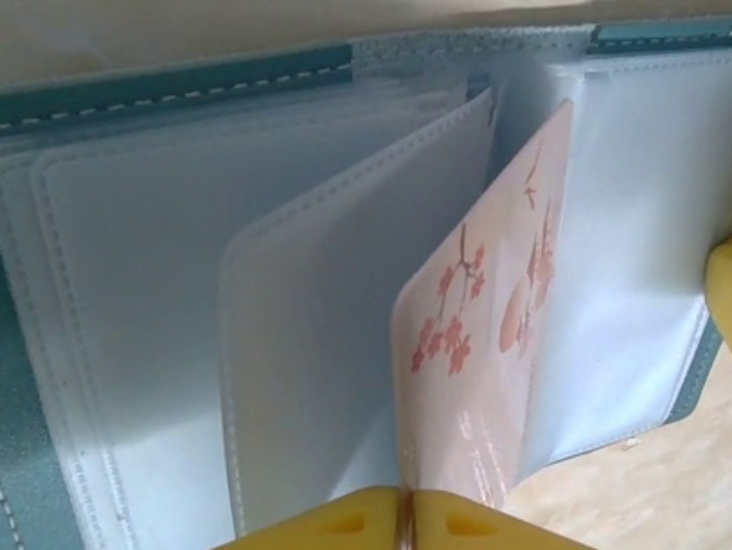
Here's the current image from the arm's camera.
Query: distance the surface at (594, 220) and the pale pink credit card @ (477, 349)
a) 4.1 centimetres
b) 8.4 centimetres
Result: a) 4.1 centimetres
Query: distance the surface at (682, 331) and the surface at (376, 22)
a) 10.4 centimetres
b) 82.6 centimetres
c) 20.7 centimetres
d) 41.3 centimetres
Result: a) 10.4 centimetres
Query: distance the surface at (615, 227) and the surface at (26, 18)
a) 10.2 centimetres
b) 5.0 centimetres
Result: a) 10.2 centimetres
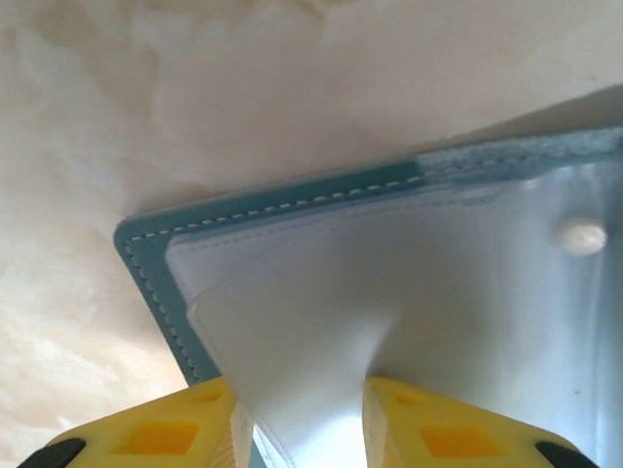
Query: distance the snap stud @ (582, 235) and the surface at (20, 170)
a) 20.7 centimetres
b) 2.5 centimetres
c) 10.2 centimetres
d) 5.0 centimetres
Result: c) 10.2 centimetres
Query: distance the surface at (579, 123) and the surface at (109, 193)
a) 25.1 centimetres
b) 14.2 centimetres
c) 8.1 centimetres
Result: c) 8.1 centimetres
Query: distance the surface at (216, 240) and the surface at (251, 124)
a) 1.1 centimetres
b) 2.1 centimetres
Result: b) 2.1 centimetres
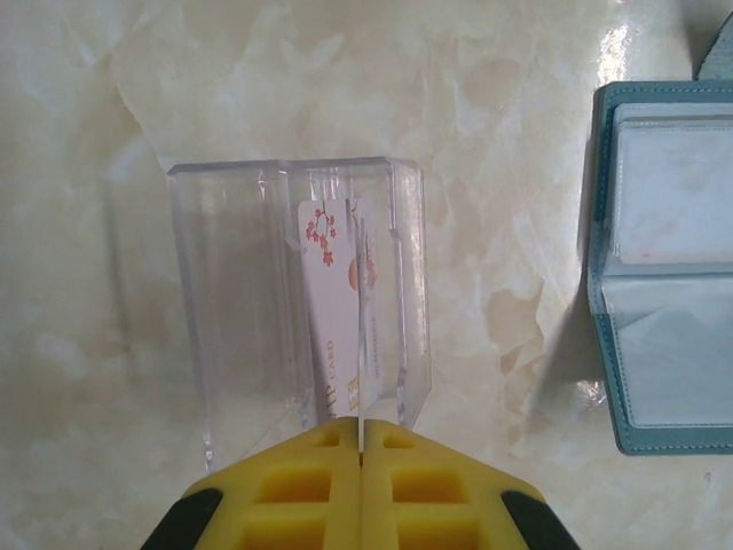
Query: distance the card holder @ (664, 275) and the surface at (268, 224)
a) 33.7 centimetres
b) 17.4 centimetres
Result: b) 17.4 centimetres
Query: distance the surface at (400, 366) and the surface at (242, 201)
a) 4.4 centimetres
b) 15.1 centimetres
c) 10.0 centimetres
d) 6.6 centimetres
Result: c) 10.0 centimetres
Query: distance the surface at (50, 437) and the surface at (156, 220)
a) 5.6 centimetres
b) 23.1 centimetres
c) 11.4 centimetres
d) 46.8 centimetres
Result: c) 11.4 centimetres
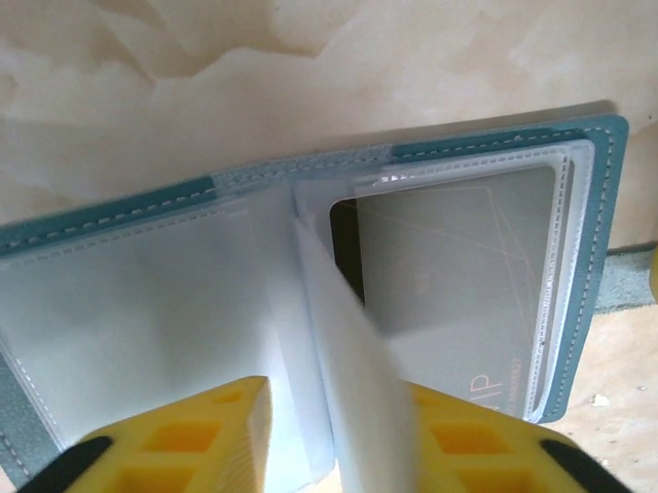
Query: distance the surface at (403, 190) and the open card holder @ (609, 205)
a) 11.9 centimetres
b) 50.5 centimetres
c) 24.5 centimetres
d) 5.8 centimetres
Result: d) 5.8 centimetres
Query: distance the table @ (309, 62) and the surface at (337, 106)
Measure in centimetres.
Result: 1.1 centimetres
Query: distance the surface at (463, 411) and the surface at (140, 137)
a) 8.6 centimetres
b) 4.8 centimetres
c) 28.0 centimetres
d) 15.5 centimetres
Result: a) 8.6 centimetres
